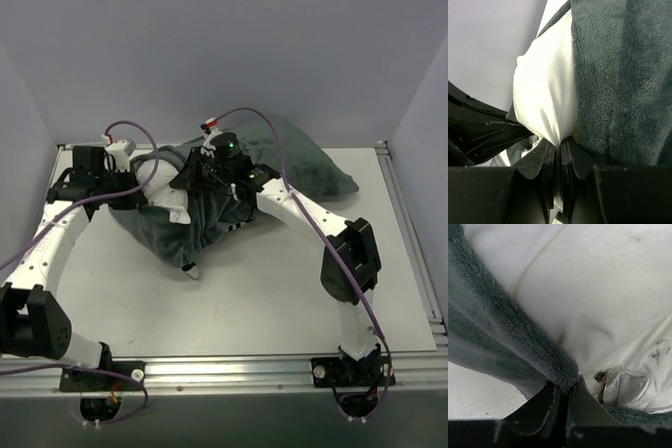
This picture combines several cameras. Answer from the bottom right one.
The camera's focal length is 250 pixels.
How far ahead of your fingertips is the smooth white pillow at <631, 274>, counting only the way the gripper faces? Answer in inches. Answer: Estimated 0.9 in.
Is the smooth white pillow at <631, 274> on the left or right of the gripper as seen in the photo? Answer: I'd say right.
